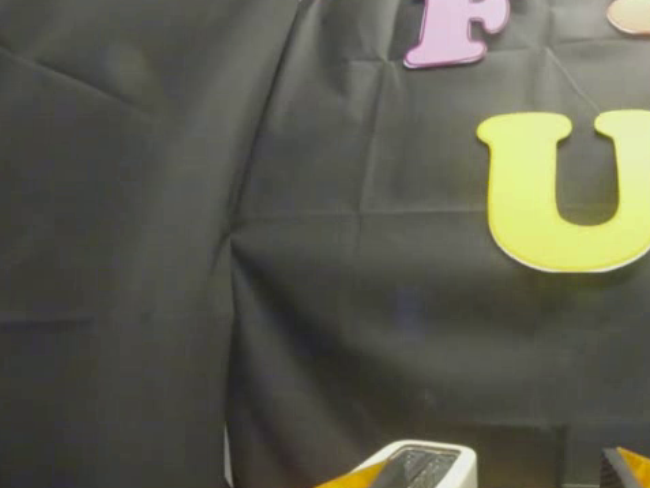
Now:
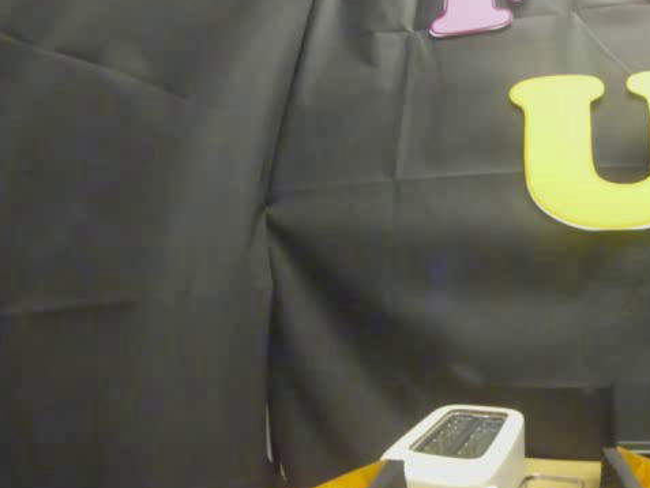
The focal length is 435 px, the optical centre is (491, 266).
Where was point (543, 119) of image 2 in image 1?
[508, 157]
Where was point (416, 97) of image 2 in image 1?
[385, 129]
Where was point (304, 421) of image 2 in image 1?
[262, 447]
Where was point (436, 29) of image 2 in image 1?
[410, 60]
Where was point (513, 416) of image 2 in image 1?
[465, 453]
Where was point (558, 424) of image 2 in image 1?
[511, 461]
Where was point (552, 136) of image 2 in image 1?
[517, 175]
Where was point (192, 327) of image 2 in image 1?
[154, 350]
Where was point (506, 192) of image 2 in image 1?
[468, 231]
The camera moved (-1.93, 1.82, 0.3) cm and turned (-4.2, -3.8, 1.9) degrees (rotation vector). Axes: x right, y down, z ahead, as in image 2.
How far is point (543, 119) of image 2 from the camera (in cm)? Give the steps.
In image 1: (508, 157)
Lens distortion: too large to triangulate
Depth ≈ 74.0 cm
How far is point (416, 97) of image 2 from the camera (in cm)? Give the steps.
In image 1: (385, 129)
Lens distortion: too large to triangulate
Depth ≈ 81.4 cm
